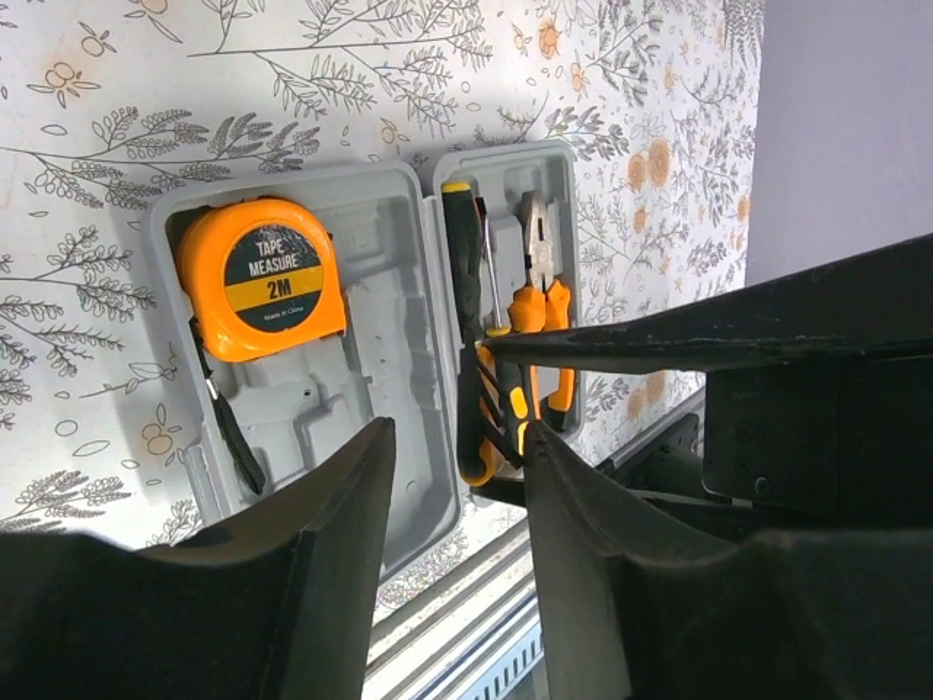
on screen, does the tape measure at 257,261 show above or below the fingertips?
above

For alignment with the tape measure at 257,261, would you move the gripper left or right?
left

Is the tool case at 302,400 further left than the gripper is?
yes

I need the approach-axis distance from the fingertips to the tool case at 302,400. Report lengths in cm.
6.3cm

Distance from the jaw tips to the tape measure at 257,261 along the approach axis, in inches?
3.1in

